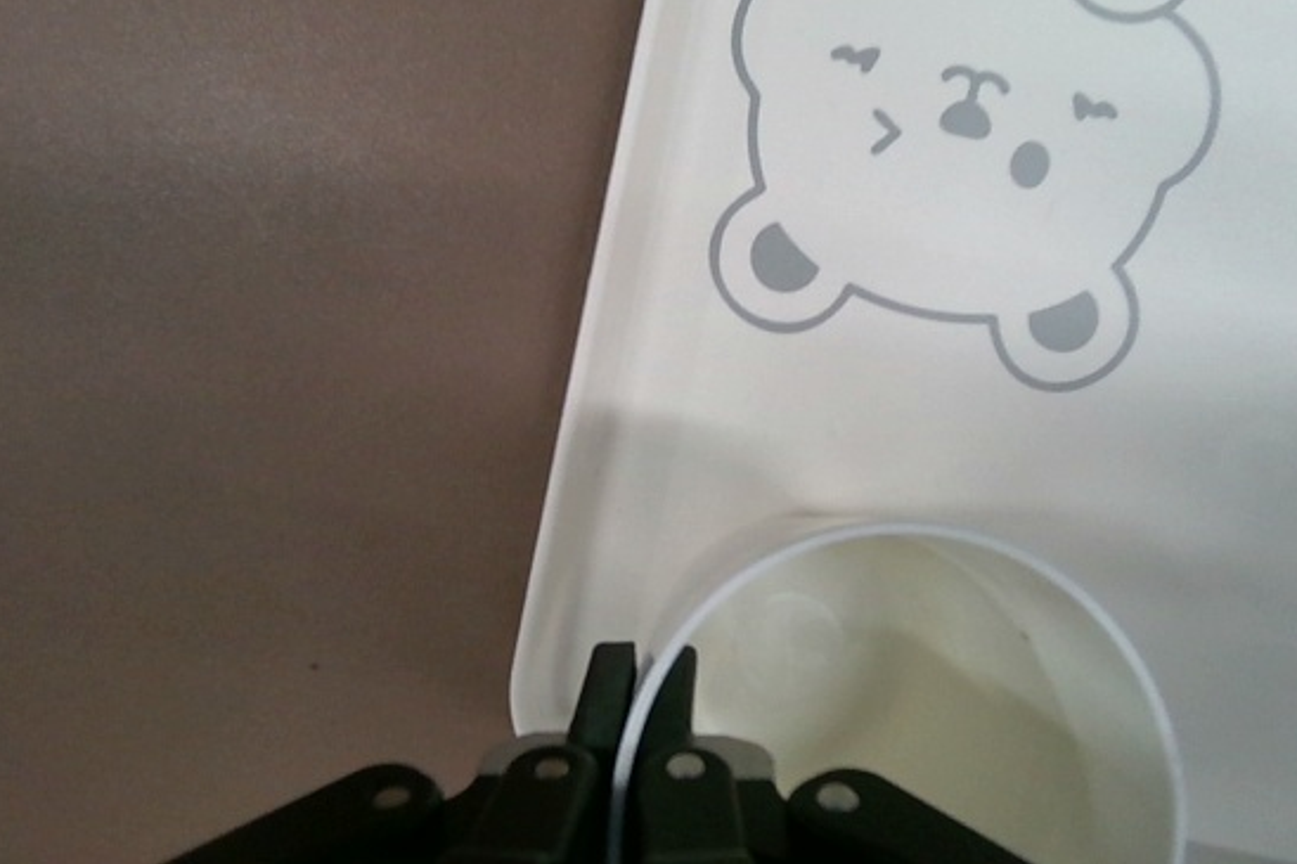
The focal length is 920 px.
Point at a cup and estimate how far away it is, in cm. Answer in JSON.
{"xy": [924, 656], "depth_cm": 19.7}
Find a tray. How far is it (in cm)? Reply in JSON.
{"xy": [1026, 226], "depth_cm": 19.6}
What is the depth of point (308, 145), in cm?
20.1
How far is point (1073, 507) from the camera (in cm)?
20.4
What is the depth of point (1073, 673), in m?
0.165
